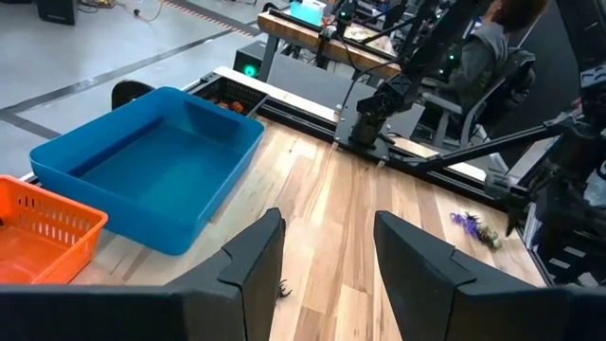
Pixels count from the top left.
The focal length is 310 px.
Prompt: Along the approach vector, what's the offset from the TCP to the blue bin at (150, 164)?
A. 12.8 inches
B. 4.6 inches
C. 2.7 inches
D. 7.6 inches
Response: A. 12.8 inches

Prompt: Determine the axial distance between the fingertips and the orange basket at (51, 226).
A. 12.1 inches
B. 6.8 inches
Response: B. 6.8 inches

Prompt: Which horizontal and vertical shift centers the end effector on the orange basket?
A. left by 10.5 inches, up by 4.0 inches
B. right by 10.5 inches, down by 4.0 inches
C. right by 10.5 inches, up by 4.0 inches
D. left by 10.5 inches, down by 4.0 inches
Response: D. left by 10.5 inches, down by 4.0 inches

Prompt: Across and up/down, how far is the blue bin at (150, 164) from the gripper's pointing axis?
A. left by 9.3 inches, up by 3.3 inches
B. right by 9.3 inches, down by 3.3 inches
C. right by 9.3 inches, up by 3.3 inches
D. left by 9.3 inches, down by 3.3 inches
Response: D. left by 9.3 inches, down by 3.3 inches

